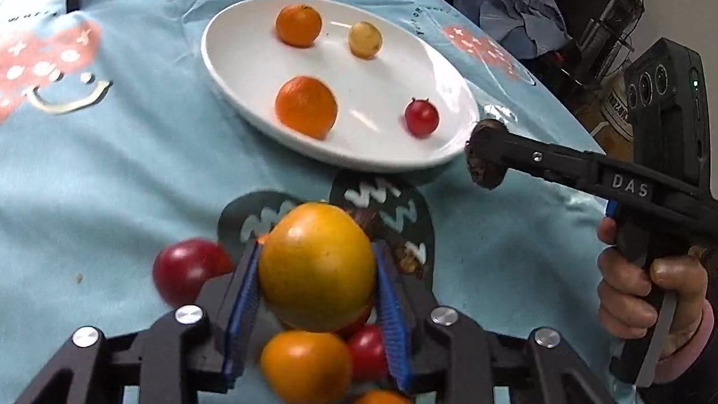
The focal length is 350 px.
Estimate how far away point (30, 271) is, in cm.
13.7
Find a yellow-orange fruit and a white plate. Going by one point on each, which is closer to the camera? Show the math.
Yellow-orange fruit: at (316, 266), depth ≈ 9.5 cm
White plate: at (235, 76), depth ≈ 28.2 cm
Depths: 9.5 < 28.2
Answer: yellow-orange fruit
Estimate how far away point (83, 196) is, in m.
0.178
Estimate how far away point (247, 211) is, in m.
0.205
